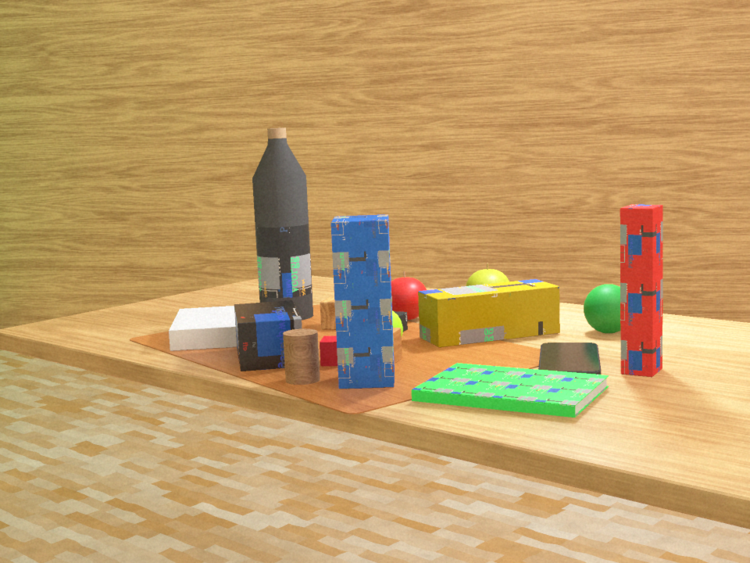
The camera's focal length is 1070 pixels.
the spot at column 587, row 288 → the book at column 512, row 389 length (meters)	3.44
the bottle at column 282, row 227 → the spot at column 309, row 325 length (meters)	0.16
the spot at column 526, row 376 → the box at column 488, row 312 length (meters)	0.26
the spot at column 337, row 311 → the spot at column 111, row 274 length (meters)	3.99
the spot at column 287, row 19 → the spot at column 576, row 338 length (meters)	3.45
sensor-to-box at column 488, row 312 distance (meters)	1.52
